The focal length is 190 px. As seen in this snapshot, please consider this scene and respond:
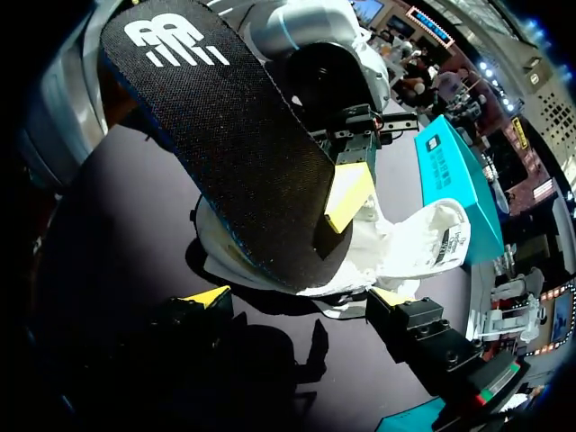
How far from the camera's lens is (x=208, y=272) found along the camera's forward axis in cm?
18.1

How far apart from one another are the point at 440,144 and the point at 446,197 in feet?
0.599

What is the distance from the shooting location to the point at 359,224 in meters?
0.157

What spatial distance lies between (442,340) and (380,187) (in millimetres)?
329

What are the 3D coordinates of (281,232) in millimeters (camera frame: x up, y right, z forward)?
(-5, -8, 82)

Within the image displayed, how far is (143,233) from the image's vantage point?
0.165 m

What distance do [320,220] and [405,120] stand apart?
4.33 inches

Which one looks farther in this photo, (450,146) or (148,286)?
(450,146)

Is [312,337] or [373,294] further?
[312,337]

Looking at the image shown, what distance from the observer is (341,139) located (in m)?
0.138

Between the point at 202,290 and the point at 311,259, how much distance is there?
0.144 m

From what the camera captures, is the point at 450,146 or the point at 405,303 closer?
the point at 405,303

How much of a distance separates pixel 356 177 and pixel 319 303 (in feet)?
0.516

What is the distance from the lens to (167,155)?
0.676 ft

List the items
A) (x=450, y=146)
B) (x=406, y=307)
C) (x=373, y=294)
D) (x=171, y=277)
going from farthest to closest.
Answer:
(x=450, y=146) → (x=171, y=277) → (x=373, y=294) → (x=406, y=307)

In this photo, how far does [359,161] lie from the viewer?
104mm

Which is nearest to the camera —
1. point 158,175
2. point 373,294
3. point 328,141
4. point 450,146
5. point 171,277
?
point 373,294

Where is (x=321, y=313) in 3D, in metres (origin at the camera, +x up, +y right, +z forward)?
(-0.114, 0.026, 0.214)

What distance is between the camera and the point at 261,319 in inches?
7.37

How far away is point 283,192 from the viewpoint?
0.080 metres

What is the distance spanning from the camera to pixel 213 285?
0.595 feet

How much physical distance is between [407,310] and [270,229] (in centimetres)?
6.8

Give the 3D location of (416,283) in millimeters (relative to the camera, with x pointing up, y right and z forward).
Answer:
(-84, 158, 215)
